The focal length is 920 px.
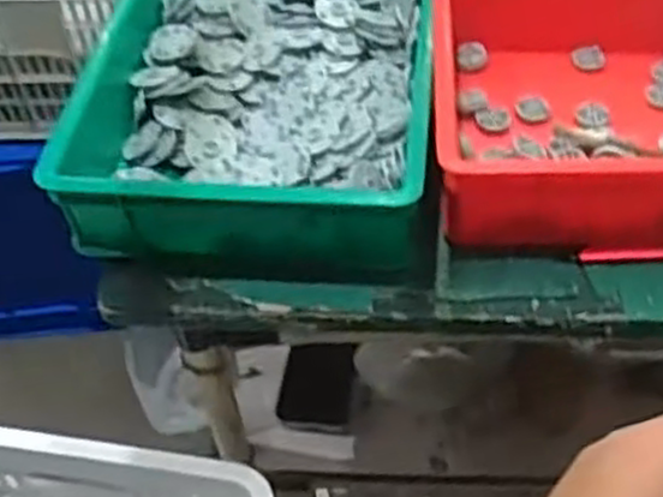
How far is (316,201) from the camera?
0.67 m

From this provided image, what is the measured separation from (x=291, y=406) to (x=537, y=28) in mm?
451

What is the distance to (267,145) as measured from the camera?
0.79 m

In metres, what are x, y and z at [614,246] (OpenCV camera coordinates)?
(0.225, -0.001, 0.703)

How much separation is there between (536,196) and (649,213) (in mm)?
92

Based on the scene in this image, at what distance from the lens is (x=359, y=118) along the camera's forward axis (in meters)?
0.79

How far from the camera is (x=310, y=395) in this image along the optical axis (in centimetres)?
93.6

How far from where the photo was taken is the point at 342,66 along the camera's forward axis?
0.84m

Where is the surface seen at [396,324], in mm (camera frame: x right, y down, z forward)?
(51, 57, 685)

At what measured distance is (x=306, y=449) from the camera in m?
0.91

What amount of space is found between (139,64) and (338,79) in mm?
175

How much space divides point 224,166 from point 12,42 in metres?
0.75

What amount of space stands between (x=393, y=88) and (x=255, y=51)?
0.13 m

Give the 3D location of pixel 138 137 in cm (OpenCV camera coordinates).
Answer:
(-15.9, -9.5, 81.6)

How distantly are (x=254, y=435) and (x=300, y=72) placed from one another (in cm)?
35.2

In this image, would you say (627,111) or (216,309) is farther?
(627,111)

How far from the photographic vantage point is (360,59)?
841 millimetres

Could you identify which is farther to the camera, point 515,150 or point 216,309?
point 515,150

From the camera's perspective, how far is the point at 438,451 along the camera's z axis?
0.91 meters

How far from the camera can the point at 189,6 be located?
89.1 centimetres
